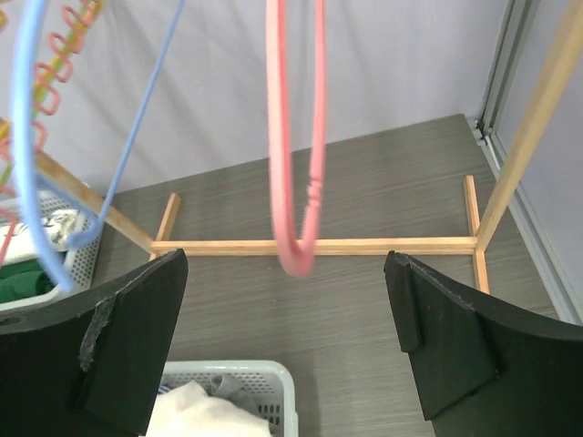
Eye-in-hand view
**Question:** I'm trying to figure out how much farther back the spot at pixel (40,269) is than the spot at pixel (67,184). Any idea (cm)? No need to be exact. Don't use digits.
**Answer:** Sixteen centimetres

**Question:** How far do you reckon the spot at pixel (67,184) is from the spot at pixel (153,80) (cm)? No need to be exact. Don't use digits.
**Answer:** Twenty-two centimetres

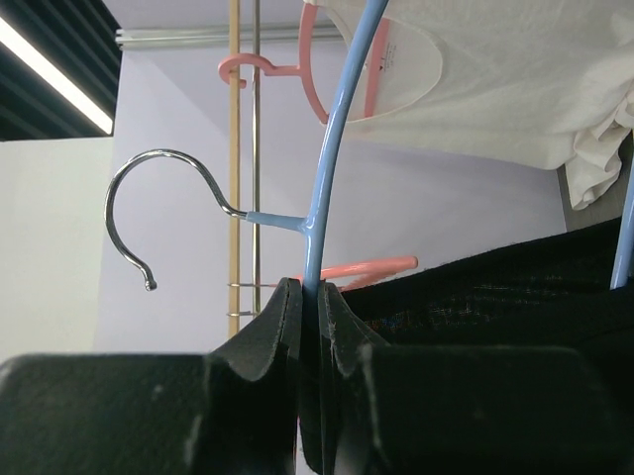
**Question:** I'm trying to figure out how much farther back the spot at pixel (403,84) is than the spot at pixel (162,440). Any idea (cm)? No need to be exact. Don't use digits.
**Answer:** Fifty-six centimetres

**Question:** How far do you reckon the spot at pixel (148,47) is from the spot at pixel (200,113) (cm)? No need to be exact. Don't use digits.
**Answer:** Nineteen centimetres

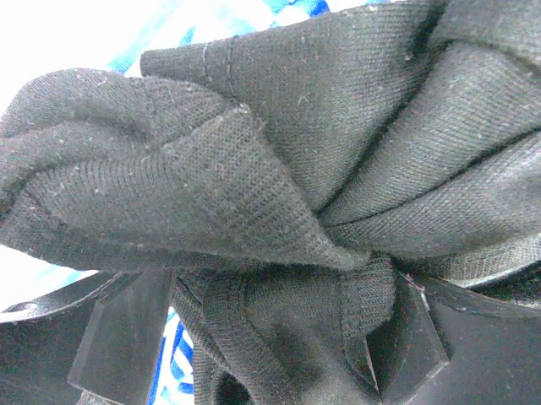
**Question:** I'm trying to figure out how much farther back the spot at pixel (302,332) is than the spot at pixel (396,104). Any idea (cm)? No need to be exact. Don't use digits.
**Answer:** Two centimetres

**Question:** How far do you reckon the spot at pixel (295,155) is from the spot at pixel (14,225) (cm)? No need to be exact. Don't use digits.
**Answer:** Seven centimetres

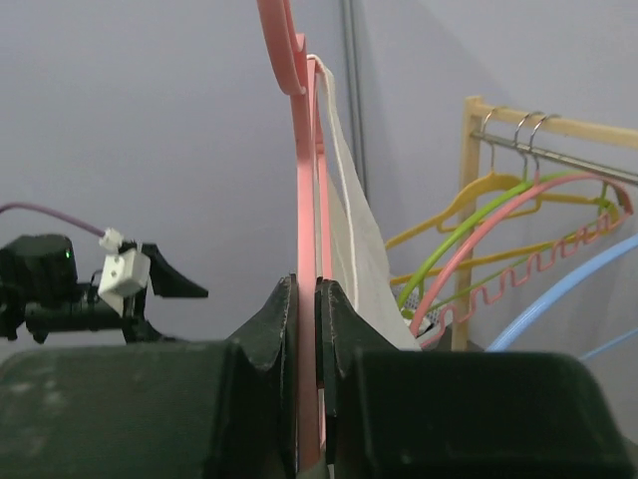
**Question:** I'm trying to figure out how much farther back the spot at pixel (250,275) is than the spot at pixel (93,110). Any idea (cm)? No need to be exact. Don't use digits.
**Answer:** Twenty-seven centimetres

**Question:** How far do you reckon the spot at pixel (93,110) is from the spot at pixel (518,75) (cm)? No need to be exact. Don't use digits.
**Answer:** Seventy-seven centimetres

